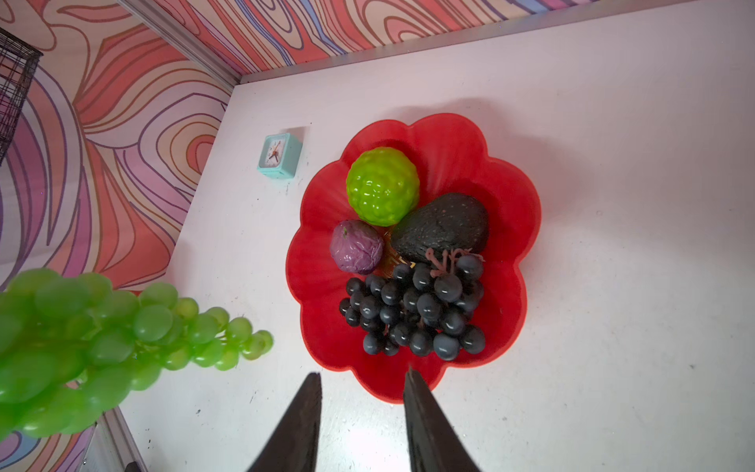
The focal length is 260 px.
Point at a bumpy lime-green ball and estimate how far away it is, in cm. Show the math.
Position in the image: (382, 186)
Endpoints: (358, 158), (406, 214)
Apparent span = √((406 − 358)² + (214 − 158)²) = 74 px
Actual span ≈ 7.3 cm
Depth = focal length × actual span ÷ apparent span = 260 × 7.3 ÷ 74 = 25.6 cm
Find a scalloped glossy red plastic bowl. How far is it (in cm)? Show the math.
Position in the image: (510, 192)
Endpoints: (388, 402), (433, 115)
Apparent span = √((433 − 388)² + (402 − 115)²) = 291 px
Actual span ≈ 24.9 cm
Depth = focal length × actual span ÷ apparent span = 260 × 24.9 ÷ 291 = 22.2 cm
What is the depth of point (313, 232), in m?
0.341
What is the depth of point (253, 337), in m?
0.191
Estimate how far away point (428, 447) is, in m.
0.069
